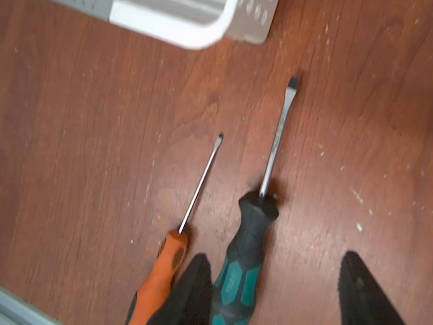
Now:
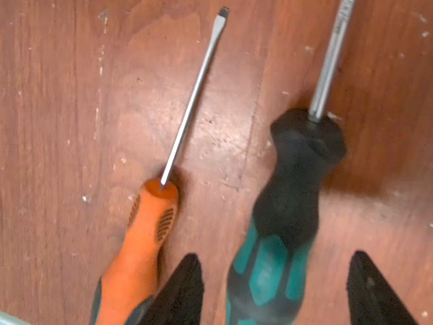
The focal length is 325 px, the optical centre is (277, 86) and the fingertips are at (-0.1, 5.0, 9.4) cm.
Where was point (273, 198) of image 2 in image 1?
[237, 240]
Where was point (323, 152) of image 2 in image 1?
[267, 214]
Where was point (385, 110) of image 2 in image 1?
[304, 194]
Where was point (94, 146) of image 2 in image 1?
[142, 208]
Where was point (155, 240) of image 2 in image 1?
[172, 267]
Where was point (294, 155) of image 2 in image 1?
[250, 215]
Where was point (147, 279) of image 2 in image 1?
[163, 294]
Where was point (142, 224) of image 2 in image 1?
[166, 256]
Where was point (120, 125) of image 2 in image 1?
[159, 195]
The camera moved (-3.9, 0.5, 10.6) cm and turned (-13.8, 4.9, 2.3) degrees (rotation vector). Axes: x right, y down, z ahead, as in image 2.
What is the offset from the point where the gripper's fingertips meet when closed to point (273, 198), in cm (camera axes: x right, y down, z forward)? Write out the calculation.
Same point in image 1: (237, 240)
Lens distortion: small
With the camera's turn undone = (237, 240) rotated by (13.8, -4.9, -2.3) degrees = (217, 156)
Parallax in x = 217 − 273 = -56 px
Pixels from centre = 217 − 277 = -60 px
Depth = (focal length × move right − pixels from centre × move ahead) ÷ parallax = (325 × (-3.9) − (-60) × 10.6) ÷ (-56) = (-1267.5 − (-636)) ÷ (-56) = -631.5 ÷ (-56) = 11.3 cm
Right of the camera ≈ -0.1 cm
Down from the camera ≈ 3.6 cm
From the fingertips = (right, down, depth) − fingertips = (-0.1, 3.6, 11.3) − (-0.1, 5.0, 9.4) = (0.0, -1.4, 1.9) cm
Between the fingers? no
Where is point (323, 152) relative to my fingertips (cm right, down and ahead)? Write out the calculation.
Same point in image 1: (267, 214)
Lens distortion: small
With the camera's turn undone = (267, 214) rotated by (13.8, -4.9, -2.3) degrees = (244, 131)
Parallax in x = 244 − 323 = -79 px
Pixels from centre = 244 − 277 = -33 px
Depth = (focal length × move right − pixels from centre × move ahead) ÷ parallax = (325 × (-3.9) − (-33) × 10.6) ÷ (-79) = (-1267.5 − (-349.8)) ÷ (-79) = -917.7 ÷ (-79) = 11.6 cm
Right of the camera ≈ 1.6 cm
Down from the camera ≈ 2.2 cm
From the fingertips = (right, down, depth) − fingertips = (1.6, 2.2, 11.6) − (-0.1, 5.0, 9.4) = (1.7, -2.8, 2.2) cm
Between the fingers? no
